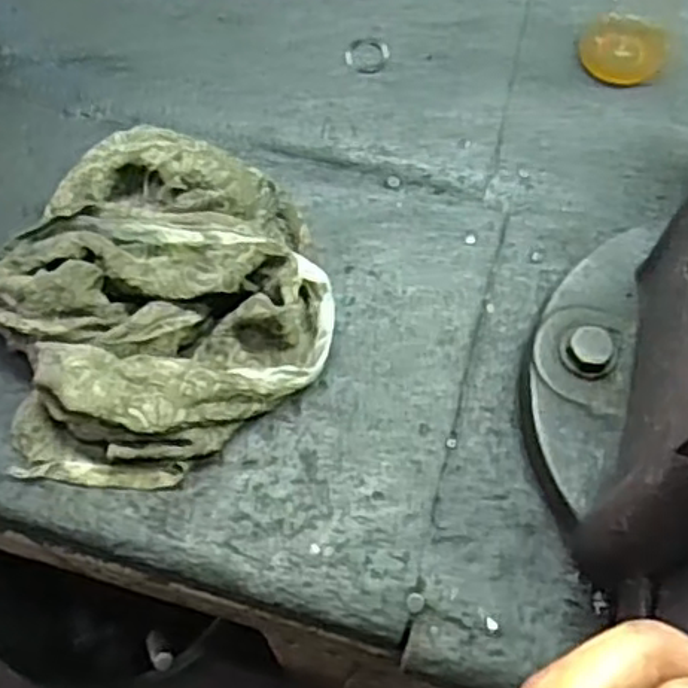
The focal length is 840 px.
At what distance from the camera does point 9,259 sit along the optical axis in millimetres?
530

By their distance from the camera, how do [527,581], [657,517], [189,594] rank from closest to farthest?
[657,517] → [527,581] → [189,594]

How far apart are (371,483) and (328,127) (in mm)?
258

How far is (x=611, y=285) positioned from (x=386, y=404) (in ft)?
0.50

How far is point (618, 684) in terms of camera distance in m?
0.21

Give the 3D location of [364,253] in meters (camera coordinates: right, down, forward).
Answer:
(0.013, -0.061, 0.565)

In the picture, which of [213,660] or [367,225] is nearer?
[367,225]

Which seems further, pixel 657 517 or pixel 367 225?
pixel 367 225

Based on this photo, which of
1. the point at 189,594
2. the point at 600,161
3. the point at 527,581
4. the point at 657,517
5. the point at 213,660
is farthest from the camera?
the point at 213,660

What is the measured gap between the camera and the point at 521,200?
0.58 m

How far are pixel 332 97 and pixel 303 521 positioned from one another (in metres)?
0.31

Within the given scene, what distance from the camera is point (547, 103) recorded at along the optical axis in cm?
61.6

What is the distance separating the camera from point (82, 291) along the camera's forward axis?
487 millimetres

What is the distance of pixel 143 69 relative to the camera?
622mm

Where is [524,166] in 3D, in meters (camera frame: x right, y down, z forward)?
(0.128, -0.126, 0.595)

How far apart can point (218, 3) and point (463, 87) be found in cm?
20.7

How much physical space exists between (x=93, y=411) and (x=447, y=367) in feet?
0.71

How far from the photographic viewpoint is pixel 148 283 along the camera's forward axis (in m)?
0.50

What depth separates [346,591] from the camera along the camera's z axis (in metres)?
0.48

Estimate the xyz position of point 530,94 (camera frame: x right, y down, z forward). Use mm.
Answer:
(138, -185, 619)

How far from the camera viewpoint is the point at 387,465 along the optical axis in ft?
1.66

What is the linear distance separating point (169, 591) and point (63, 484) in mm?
94

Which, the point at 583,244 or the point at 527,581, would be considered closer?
the point at 527,581
